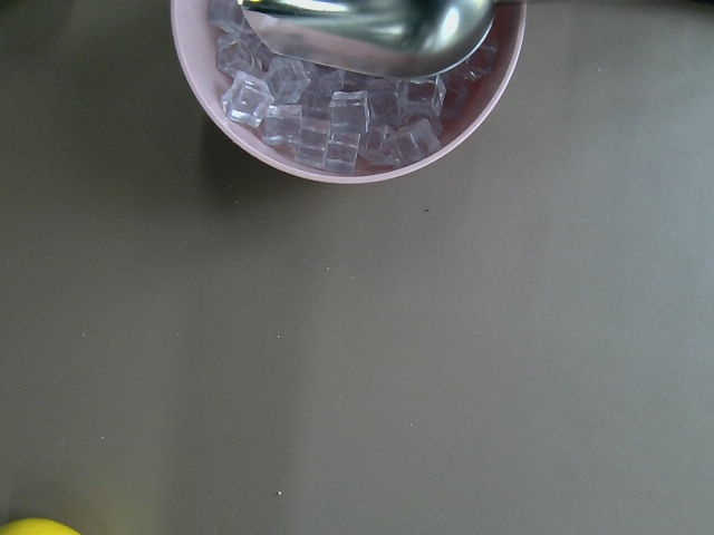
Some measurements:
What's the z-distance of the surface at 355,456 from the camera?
38.3 cm
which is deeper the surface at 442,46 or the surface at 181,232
The surface at 181,232
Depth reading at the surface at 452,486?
38.2 cm
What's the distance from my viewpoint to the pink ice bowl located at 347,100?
32.7 cm
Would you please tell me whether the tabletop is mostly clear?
Yes, it is.
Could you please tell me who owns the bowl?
Sorry, the photo can't show that.
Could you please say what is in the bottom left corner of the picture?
It is a rounded yellow object, only partly in view.
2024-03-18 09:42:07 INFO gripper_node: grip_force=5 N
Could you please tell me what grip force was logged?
The logged grip force was 5 N.
